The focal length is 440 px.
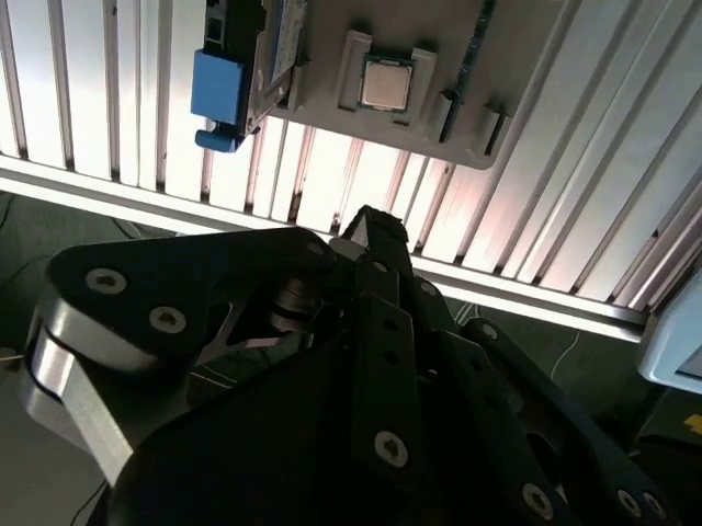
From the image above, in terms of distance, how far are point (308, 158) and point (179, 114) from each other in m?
0.110

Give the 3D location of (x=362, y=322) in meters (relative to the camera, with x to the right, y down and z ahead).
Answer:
(0.003, 0.013, 0.091)

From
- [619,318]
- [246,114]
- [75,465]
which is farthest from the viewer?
[75,465]

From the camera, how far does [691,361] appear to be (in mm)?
407

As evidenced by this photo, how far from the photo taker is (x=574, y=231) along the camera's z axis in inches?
15.31

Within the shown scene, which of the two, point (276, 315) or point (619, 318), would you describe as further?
point (619, 318)

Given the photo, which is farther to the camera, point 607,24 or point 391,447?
point 607,24

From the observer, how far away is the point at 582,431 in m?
0.093

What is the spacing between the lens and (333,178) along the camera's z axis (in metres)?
0.374

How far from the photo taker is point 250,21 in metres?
0.176

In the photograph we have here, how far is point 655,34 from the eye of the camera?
30.6cm

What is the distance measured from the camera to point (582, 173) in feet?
1.183

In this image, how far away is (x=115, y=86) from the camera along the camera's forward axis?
1.133 feet

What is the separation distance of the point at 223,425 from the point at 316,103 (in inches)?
12.12

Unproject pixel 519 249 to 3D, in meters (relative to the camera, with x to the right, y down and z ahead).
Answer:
(0.157, -0.011, 0.401)

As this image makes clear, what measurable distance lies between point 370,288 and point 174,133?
12.32 inches

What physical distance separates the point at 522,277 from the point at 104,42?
0.407 meters

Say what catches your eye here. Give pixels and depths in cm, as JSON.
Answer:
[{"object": "blue side rail", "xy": [217, 89], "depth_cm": 18.7}]
